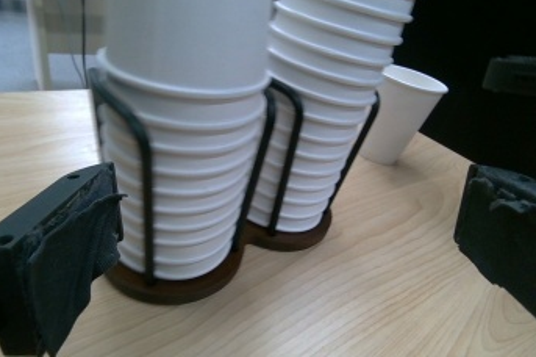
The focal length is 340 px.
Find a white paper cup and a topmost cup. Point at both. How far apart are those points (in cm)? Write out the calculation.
White paper cup: pixel (413, 91), depth ≈ 37.7 cm
Topmost cup: pixel (188, 39), depth ≈ 13.8 cm
Difference across the image ≈ 20.8 cm
Depth difference = 37.7 - 13.8 = 23.9 cm
Straight-line distance = sqrt(difference across the image^2 + depth difference^2) = sqrt(20.8^2 + 23.9^2) = 31.7 cm
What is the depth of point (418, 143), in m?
0.533
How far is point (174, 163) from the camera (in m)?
0.164
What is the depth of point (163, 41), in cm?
13.7
